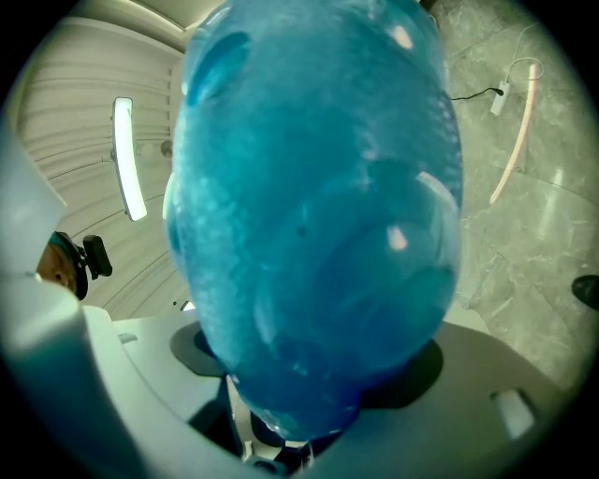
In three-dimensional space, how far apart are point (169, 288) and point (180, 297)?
Approximately 10.1 inches.

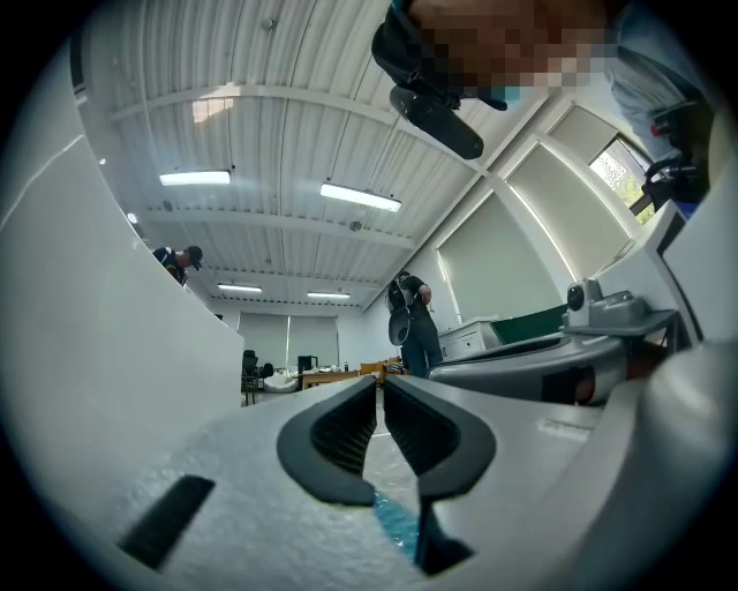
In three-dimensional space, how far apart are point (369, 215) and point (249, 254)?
Approximately 108.1 inches.

